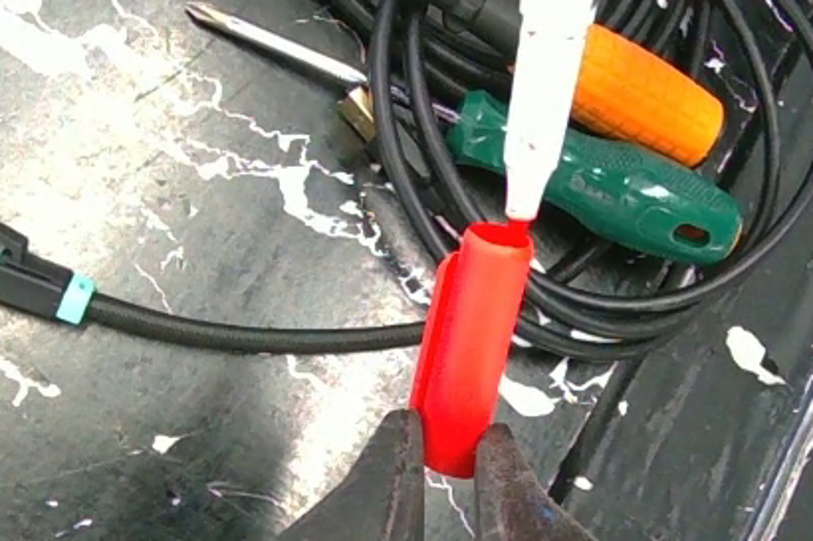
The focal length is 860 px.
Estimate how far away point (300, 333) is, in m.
0.218
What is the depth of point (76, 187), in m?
0.207
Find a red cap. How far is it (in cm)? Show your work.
Position in the image: (486, 270)
Opposite edges: (437, 469), (494, 224)
Size in the image = √((494 − 437)² + (469 − 224)²) = 252 px
True size ≈ 4.1 cm
Depth = focal length × true size / size in the image = 860 × 4.1 / 252 = 14.0 cm
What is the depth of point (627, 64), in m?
0.234
